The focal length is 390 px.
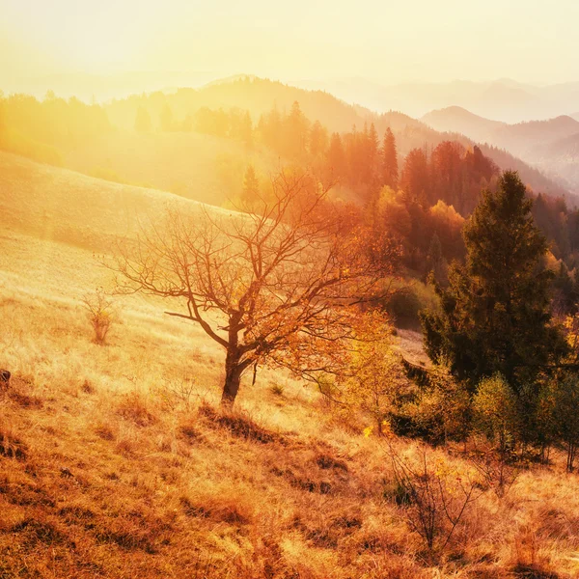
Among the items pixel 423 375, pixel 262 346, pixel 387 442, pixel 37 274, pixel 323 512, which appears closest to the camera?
pixel 323 512

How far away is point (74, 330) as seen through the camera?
20.8m

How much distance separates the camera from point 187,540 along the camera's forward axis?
5.12 metres

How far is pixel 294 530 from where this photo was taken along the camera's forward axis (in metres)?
6.22

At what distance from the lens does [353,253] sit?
37.8ft

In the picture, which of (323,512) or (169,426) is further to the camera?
(169,426)

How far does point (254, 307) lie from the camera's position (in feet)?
37.0

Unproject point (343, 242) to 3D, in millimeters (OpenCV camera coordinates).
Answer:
(1624, -1419, 11688)

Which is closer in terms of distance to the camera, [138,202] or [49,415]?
[49,415]

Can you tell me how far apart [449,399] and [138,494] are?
1945 cm

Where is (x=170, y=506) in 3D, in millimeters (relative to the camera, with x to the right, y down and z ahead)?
(-1760, 3199, 5691)

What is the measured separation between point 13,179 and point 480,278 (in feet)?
217

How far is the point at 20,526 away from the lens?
4410mm

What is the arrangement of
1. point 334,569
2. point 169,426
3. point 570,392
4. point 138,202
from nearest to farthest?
1. point 334,569
2. point 169,426
3. point 570,392
4. point 138,202

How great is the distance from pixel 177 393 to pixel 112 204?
186 ft

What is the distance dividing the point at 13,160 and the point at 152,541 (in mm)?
79541

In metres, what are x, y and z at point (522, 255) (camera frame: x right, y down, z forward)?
(13.91, -2.04, 23.00)

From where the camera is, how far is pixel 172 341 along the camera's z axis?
1025 inches

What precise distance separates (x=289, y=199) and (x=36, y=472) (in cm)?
865

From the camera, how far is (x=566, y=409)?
19.1 m

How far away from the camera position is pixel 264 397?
1989 centimetres

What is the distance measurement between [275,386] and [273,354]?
464 inches

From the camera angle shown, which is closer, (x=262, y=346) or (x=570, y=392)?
(x=262, y=346)
